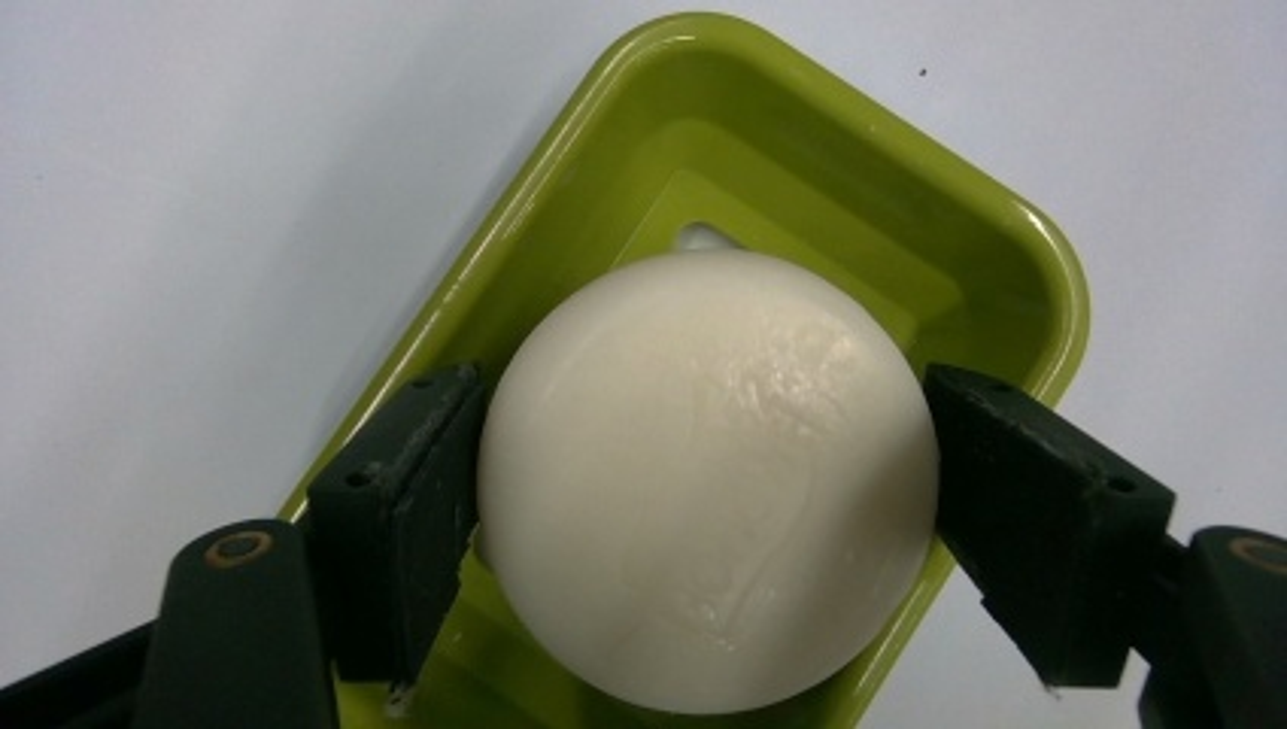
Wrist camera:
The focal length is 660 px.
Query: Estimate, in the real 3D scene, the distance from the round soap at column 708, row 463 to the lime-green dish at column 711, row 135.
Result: 8 centimetres
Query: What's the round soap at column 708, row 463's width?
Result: 6 centimetres
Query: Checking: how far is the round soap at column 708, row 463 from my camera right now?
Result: 8 centimetres
